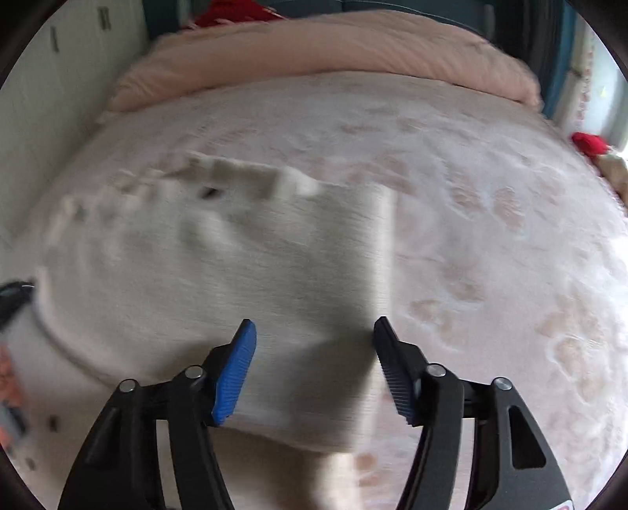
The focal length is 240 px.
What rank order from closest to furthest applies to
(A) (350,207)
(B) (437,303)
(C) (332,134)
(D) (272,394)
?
(D) (272,394), (B) (437,303), (A) (350,207), (C) (332,134)

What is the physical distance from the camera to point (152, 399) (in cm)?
6.0

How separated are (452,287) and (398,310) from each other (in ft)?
0.16

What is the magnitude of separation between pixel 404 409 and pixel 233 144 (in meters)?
0.33

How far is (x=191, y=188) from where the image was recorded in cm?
22.6

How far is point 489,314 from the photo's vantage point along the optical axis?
146 millimetres

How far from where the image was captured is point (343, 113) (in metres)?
0.33

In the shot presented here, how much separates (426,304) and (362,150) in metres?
0.19

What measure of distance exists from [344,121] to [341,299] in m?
0.28

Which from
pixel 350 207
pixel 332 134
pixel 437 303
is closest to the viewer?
pixel 437 303

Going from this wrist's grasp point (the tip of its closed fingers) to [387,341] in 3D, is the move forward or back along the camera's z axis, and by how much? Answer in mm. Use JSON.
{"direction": "back", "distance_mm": 31}

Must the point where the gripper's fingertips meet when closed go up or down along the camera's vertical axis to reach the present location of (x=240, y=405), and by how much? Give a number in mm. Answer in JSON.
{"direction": "down", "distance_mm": 44}

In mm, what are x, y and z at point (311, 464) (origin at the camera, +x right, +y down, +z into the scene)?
(-1, 106, 97)

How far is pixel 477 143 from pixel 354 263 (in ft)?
1.11

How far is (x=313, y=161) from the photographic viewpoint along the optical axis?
0.25 meters

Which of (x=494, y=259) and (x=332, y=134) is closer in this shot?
(x=494, y=259)

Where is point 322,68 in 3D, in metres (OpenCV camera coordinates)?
(0.022, -0.530, 0.503)

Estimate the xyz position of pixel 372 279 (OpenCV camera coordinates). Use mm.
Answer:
(37, 10, 153)

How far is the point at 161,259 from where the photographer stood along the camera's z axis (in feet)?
0.56

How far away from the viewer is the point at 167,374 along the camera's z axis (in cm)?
12.3

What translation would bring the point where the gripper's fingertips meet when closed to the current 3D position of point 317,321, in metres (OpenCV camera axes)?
(0.001, -0.003, 0.010)

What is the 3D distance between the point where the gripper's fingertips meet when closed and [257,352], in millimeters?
37

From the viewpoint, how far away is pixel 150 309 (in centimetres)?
14.6

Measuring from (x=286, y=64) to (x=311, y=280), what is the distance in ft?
2.08

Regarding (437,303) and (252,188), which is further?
(252,188)

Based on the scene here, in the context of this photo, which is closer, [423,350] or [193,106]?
[423,350]

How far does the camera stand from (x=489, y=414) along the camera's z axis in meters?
0.05
